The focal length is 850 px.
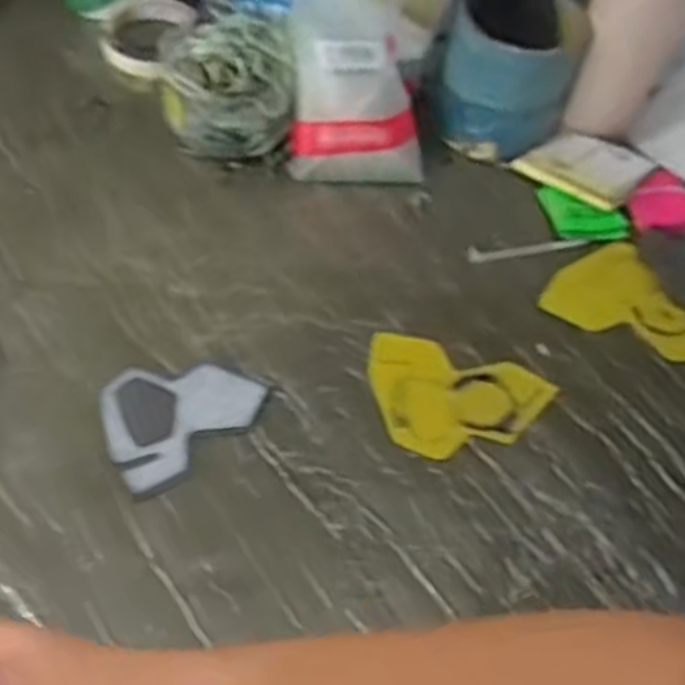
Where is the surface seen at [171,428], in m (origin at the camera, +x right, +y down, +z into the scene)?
(-0.118, 0.059, 0.574)

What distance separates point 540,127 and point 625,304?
7.21 inches

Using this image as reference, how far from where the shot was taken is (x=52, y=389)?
58.2 cm

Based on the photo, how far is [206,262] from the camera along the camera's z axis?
2.240 ft

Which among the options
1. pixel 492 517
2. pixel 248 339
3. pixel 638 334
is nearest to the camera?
pixel 492 517

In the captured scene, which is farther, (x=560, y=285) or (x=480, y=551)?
(x=560, y=285)

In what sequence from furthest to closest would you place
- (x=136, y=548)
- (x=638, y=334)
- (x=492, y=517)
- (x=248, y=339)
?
(x=638, y=334) > (x=248, y=339) > (x=492, y=517) > (x=136, y=548)

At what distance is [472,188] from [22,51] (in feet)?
1.397

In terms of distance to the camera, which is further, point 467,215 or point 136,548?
point 467,215

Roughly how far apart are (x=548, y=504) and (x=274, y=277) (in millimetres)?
267

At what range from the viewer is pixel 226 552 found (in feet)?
1.713

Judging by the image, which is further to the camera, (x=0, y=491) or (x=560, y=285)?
(x=560, y=285)

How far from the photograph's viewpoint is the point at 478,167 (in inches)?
31.15

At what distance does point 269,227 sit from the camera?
2.361 feet

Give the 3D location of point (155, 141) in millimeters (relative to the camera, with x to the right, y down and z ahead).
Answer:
(-163, -169, 762)

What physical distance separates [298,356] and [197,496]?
138 mm

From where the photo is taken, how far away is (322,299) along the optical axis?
675 millimetres

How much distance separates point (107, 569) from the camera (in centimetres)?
50.3

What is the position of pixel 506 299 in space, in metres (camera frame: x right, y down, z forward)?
(0.126, -0.029, 0.708)

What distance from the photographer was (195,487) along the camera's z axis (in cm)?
55.2

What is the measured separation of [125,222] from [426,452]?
1.019ft

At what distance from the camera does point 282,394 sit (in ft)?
1.999

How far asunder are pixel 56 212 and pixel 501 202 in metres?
0.370
